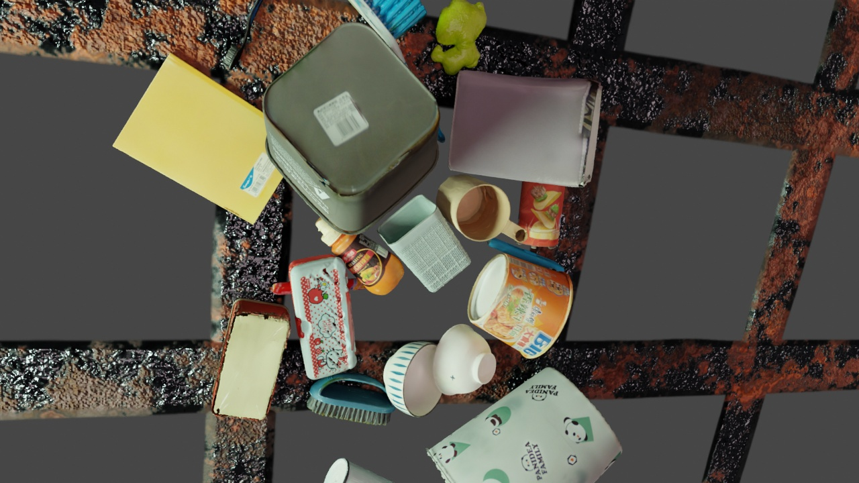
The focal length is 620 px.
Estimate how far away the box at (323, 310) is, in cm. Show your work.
Endpoints: (316, 256), (331, 375)
Real size ≈ 17.9 cm
Size in the image = √((331 − 316)² + (375 − 256)²) = 120 px
Distance from the camera = focal length × real size / size in the image = 620 × 17.9 / 120 = 92.5 cm
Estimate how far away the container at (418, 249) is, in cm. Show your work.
Endpoints: (399, 208), (455, 276)
Real size ≈ 13.3 cm
Size in the image = √((455 − 399)² + (276 − 208)²) = 88 px
Distance from the camera = focal length × real size / size in the image = 620 × 13.3 / 88 = 93.7 cm
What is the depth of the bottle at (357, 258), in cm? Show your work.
Endpoints: (315, 223), (402, 277)
Real size ≈ 15.2 cm
Size in the image = √((402 − 315)² + (277 − 223)²) = 102 px
Distance from the camera = focal length × real size / size in the image = 620 × 15.2 / 102 = 92.4 cm
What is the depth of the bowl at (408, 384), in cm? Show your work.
Endpoints: (414, 341), (414, 417)
Real size ≈ 12.0 cm
Size in the image = 417 − 341 = 76 px
Distance from the camera = focal length × real size / size in the image = 620 × 12.0 / 76 = 97.9 cm
